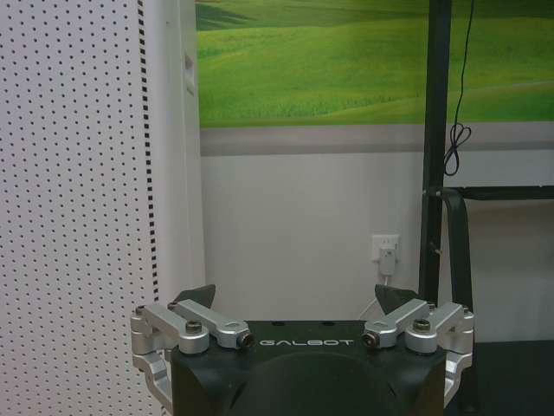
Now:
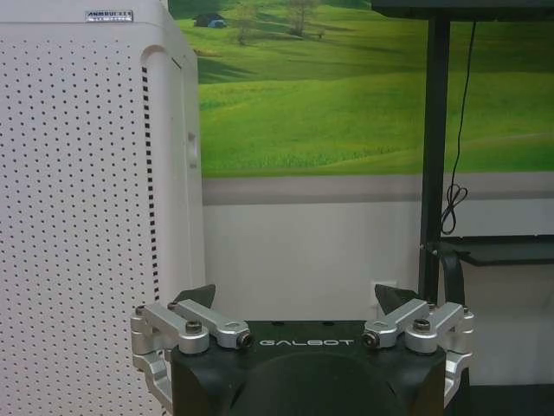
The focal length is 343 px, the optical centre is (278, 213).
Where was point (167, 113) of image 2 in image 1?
[163, 15]
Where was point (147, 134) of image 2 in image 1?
[142, 33]
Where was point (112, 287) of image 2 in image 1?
[106, 194]
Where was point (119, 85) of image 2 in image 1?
out of view
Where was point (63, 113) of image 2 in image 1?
[54, 8]
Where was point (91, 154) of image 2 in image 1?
[84, 53]
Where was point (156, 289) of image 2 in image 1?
[151, 199]
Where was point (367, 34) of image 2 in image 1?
out of view
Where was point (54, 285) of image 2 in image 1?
[45, 193]
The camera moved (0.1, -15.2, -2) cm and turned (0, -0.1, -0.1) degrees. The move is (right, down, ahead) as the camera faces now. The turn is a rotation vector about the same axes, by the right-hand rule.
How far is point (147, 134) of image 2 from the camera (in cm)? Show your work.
Match in image 1: (142, 33)
Lens distortion: small
Corrected for the turn = (142, 33) rotated by (0, 0.1, 0.1) degrees = (143, 33)
Shift in y = 33 - 134 = -101 px
Pixels from centre = 33 - 213 = -180 px
Depth = (focal length * move down - pixels from centre * move ahead) / shift = (343 * (-15.2) - (-180) * (-2)) / (-101) = (-5213.6 - 360) / (-101) = -5573.6 / (-101) = 55.2 cm
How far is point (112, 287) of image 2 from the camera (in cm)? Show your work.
Match in image 1: (106, 194)
Lens distortion: small
Corrected for the turn = (106, 194) rotated by (0, 0.1, 0.1) degrees = (107, 194)
Shift in y = 194 - 287 = -93 px
Pixels from centre = 194 - 213 = -19 px
Depth = (focal length * move down - pixels from centre * move ahead) / shift = (343 * (-15.2) - (-19) * (-2)) / (-93) = (-5213.6 - 38) / (-93) = -5251.6 / (-93) = 56.5 cm
